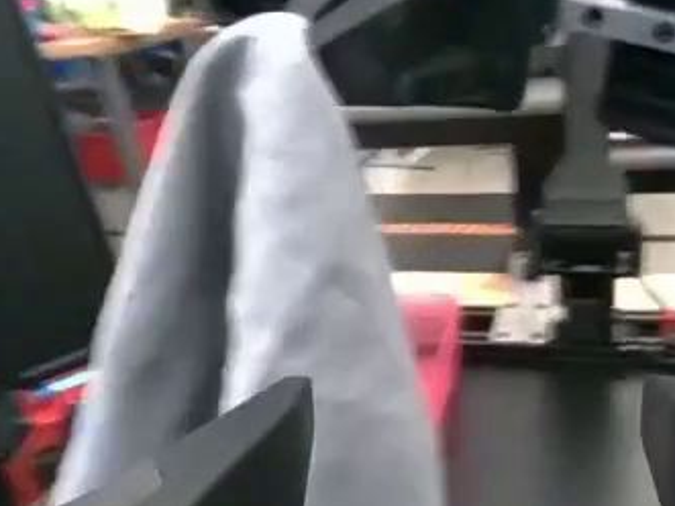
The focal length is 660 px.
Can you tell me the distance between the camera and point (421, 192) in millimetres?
3319

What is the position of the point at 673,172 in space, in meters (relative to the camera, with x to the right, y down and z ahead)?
(0.457, -0.111, 0.853)

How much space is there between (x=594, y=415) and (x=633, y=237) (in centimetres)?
14.5

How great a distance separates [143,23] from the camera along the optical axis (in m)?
3.01

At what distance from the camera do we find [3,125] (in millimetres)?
1619

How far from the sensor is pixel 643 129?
188mm

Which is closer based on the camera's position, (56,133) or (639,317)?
(639,317)

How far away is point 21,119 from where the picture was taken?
65.01 inches

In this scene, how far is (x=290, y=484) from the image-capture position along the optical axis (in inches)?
3.64

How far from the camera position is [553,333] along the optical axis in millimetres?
573

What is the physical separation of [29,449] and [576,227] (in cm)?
133.3

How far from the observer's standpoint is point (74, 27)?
2869 millimetres

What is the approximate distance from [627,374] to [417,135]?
1.687ft

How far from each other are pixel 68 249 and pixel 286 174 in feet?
5.73

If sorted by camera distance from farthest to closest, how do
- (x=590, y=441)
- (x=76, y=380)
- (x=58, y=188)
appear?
(x=58, y=188) → (x=76, y=380) → (x=590, y=441)

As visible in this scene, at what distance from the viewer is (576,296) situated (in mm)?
554

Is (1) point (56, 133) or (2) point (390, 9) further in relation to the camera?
(1) point (56, 133)

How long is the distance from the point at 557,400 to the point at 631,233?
5.86 inches

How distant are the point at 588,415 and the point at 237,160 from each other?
44.3cm

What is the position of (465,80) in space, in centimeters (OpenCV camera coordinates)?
(3.8, -5.1, 19.3)

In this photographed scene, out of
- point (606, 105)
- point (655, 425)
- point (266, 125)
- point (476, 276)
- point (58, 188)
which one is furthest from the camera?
point (58, 188)

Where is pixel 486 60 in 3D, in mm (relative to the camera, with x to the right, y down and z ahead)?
(44, -56, 191)
